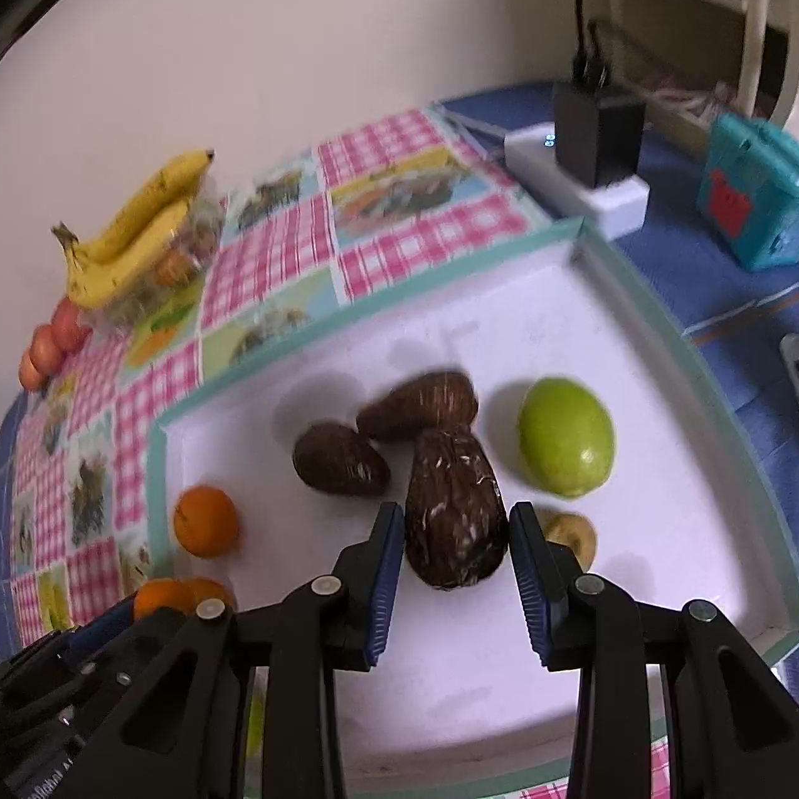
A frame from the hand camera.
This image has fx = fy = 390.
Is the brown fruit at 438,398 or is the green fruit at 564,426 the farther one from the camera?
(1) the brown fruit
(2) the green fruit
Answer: 1
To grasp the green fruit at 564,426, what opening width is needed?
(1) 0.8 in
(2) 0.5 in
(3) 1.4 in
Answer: 3
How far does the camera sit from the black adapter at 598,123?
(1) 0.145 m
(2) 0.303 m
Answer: 1
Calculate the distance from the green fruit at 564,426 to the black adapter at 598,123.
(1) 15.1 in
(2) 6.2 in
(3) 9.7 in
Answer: 2
